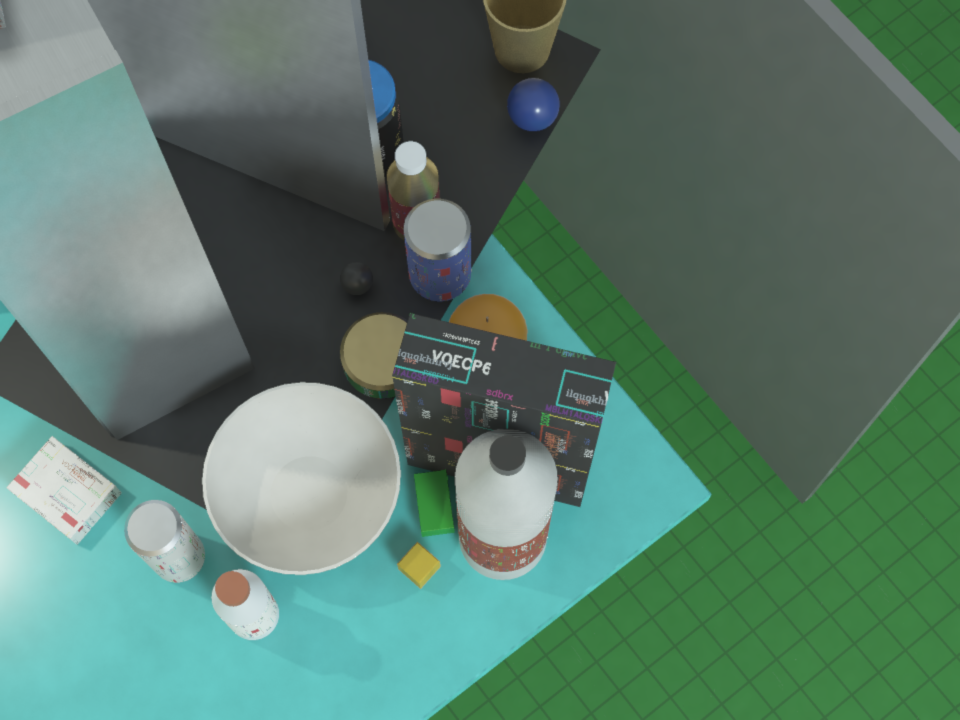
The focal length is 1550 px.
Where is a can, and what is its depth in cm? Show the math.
Location: (373, 353)
Opposite edges: (364, 394), (377, 313)
Size in the image = sqrt((377 - 364)^2 + (394 - 313)^2) = 82 px
True size: about 8.5 cm
Depth = focal length * true size / size in the image = 1550 * 8.5 / 82 = 160.7 cm
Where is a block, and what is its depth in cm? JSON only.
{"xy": [418, 565], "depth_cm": 151.3}
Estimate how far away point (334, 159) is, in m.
1.537
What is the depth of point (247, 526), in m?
1.534
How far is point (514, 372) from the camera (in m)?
1.302
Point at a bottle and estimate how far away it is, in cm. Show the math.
Location: (245, 604)
Opposite edges: (226, 623), (264, 585)
Size in the image = sqrt((264 - 226)^2 + (623 - 585)^2) = 54 px
True size: about 4.9 cm
Depth = focal length * true size / size in the image = 1550 * 4.9 / 54 = 140.6 cm
